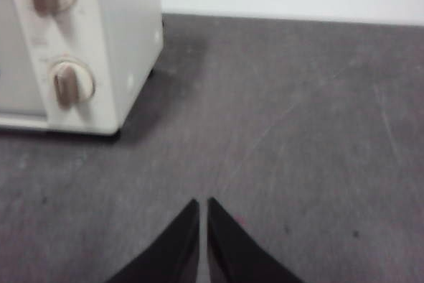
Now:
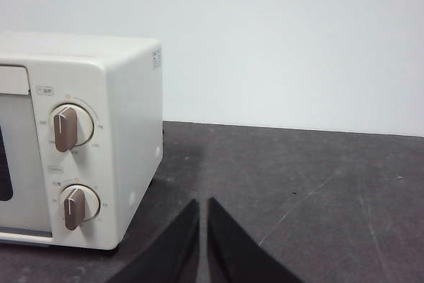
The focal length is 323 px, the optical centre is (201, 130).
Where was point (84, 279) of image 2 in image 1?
[86, 164]
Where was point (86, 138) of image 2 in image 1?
[69, 2]
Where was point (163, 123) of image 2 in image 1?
[163, 14]
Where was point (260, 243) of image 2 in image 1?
[265, 132]
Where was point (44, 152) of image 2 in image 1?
[23, 22]
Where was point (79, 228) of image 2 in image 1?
[74, 110]
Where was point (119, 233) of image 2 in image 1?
[118, 117]
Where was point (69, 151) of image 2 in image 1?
[52, 19]
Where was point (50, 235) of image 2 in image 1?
[45, 118]
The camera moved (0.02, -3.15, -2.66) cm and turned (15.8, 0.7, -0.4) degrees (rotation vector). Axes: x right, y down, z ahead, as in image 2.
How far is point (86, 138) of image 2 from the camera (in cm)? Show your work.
In image 1: (69, 2)
Lens distortion: small
Without the rotation = (69, 2) rotated by (-15.8, -0.7, 0.4) degrees = (74, 96)
Disparity in y = 96 - 138 = -42 px
Pixels from centre = 96 - 130 = -34 px
Depth = (focal length · move down - pixels from centre · move ahead) / disparity = (323 · (-3.15) - (-34) · (-2.66)) / (-42) = (-1017.45 - 90.44) / (-42) = -1107.89 / (-42) = 26.4 cm
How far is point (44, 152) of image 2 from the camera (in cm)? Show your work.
In image 1: (23, 22)
Lens distortion: small
Without the rotation = (23, 22) rotated by (-15.8, -0.7, 0.4) degrees = (28, 113)
Disparity in y = 113 - 152 = -39 px
Pixels from centre = 113 - 130 = -17 px
Depth = (focal length · move down - pixels from centre · move ahead) / disparity = (323 · (-3.15) - (-17) · (-2.66)) / (-39) = (-1017.45 - 45.22) / (-39) = -1062.67 / (-39) = 27.2 cm
